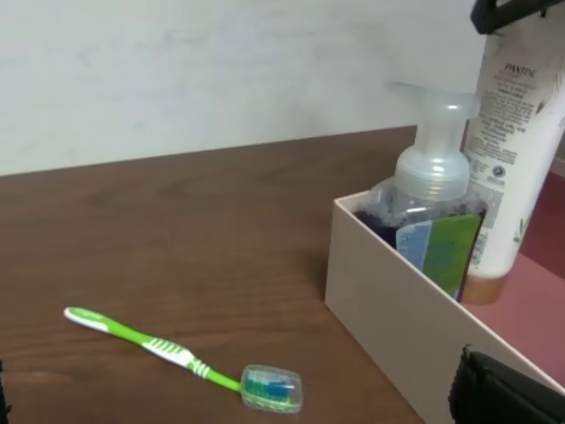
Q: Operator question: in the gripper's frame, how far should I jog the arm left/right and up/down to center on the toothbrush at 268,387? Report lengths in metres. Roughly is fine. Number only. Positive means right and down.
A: 0.03, 0.14
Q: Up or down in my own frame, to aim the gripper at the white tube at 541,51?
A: up
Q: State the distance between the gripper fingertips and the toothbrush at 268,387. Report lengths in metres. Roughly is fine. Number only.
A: 0.20
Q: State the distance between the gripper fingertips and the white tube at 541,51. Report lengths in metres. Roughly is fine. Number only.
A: 0.28
